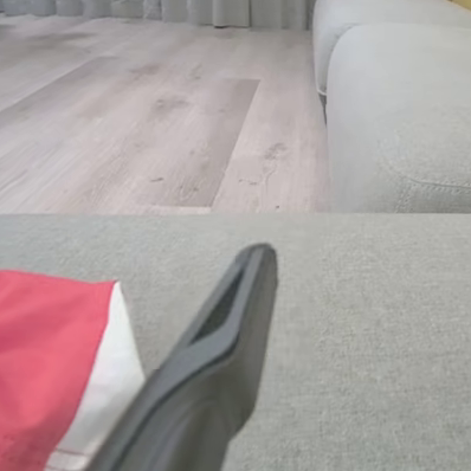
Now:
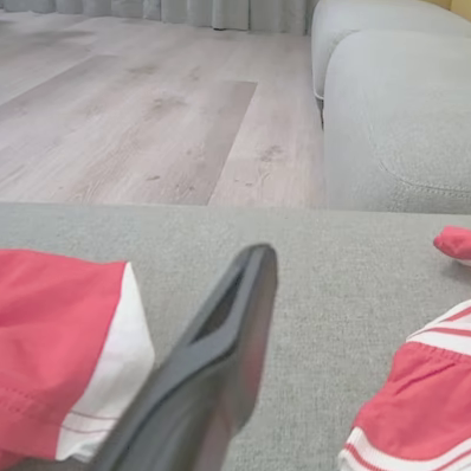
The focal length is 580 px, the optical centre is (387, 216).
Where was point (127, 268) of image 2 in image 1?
[115, 288]
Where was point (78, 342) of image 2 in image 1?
[62, 373]
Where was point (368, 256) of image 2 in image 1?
[374, 262]
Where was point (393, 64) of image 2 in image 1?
[395, 58]
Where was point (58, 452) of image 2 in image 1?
out of view
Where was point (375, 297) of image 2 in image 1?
[382, 308]
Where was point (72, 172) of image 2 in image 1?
[75, 176]
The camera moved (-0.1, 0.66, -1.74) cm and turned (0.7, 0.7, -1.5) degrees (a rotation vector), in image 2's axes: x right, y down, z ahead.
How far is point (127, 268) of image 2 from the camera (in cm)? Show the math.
In image 1: (115, 288)
Lens distortion: small
With the camera's turn undone = (115, 288) rotated by (-0.7, -0.7, 1.5) degrees = (104, 288)
Disparity in x = 104 - 127 = -23 px
Pixels from centre = 104 - 387 = -283 px
Depth = (focal length * move right - pixels from centre * move ahead) / disparity = (580 * (-0.1) - (-283) * (-1.74)) / (-23) = (-58 - 492.42) / (-23) = -550.42 / (-23) = 23.9 cm
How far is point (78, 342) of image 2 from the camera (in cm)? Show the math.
In image 1: (62, 373)
Lens distortion: small
With the camera's turn undone = (62, 373) rotated by (-0.7, -0.7, 1.5) degrees = (47, 373)
Disparity in x = 47 - 78 = -31 px
Pixels from centre = 47 - 387 = -340 px
Depth = (focal length * move right - pixels from centre * move ahead) / disparity = (580 * (-0.1) - (-340) * (-1.74)) / (-31) = (-58 - 591.6) / (-31) = -649.6 / (-31) = 21.0 cm
